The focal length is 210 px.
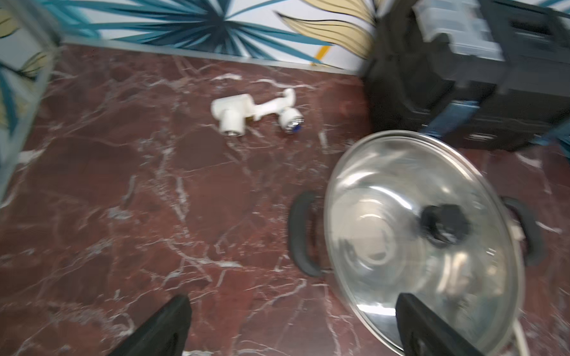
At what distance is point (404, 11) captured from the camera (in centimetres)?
34.1

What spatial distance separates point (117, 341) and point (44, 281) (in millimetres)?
115

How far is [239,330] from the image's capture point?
0.29 metres

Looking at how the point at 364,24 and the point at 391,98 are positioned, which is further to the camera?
the point at 364,24

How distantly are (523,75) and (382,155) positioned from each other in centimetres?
22.3

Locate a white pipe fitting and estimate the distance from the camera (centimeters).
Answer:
(255,113), 38.0 centimeters

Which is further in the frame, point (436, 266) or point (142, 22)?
point (142, 22)

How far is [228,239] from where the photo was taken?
0.32 m

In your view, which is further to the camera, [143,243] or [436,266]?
[436,266]

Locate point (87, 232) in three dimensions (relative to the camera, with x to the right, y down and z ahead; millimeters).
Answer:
(-265, 69, 297)

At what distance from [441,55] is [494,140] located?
0.901 feet

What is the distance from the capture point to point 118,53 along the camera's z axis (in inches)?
15.96

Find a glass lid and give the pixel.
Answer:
[417,238]

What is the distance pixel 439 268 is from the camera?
0.33m

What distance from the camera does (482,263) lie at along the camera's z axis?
0.28 metres

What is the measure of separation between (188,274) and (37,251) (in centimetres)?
18.4

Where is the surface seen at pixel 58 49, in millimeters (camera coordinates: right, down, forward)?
(-395, -211, 393)

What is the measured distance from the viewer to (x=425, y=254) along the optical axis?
1.177 feet

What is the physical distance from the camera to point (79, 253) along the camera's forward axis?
0.944 feet
